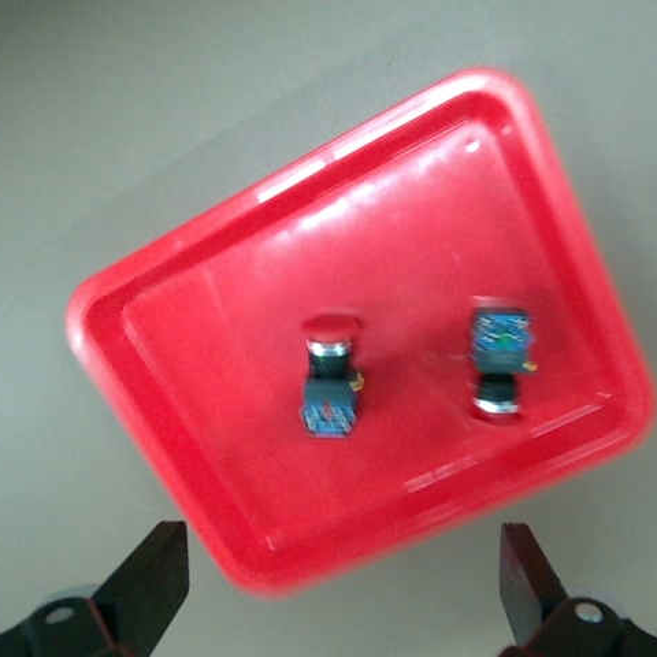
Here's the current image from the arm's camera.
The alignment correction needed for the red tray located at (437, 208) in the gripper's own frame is two inches right and five inches up.
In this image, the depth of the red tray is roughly fourteen inches.
